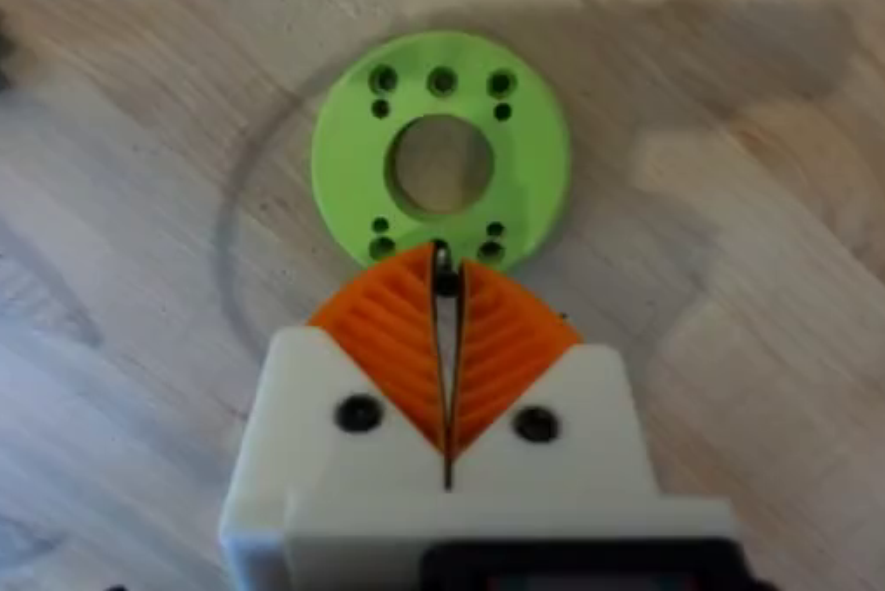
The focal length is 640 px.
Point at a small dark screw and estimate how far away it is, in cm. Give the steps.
Location: (359, 414)
Edge pixels: (335, 414), (382, 414)
Size in pixels = 382 - 335 = 47 px
Physical size: about 1.0 cm
Distance = focal length * physical size / size in pixels = 640 * 1.0 / 47 = 13.6 cm
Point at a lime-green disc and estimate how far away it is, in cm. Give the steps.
Location: (441, 74)
Edge pixels: (314, 144), (568, 154)
Size in pixels = sqrt((568 - 314)^2 + (154 - 144)^2) = 254 px
Physical size: about 8.9 cm
Distance = focal length * physical size / size in pixels = 640 * 8.9 / 254 = 22.4 cm
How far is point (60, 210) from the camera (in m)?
0.252
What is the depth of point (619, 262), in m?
0.252
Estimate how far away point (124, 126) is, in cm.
24.3
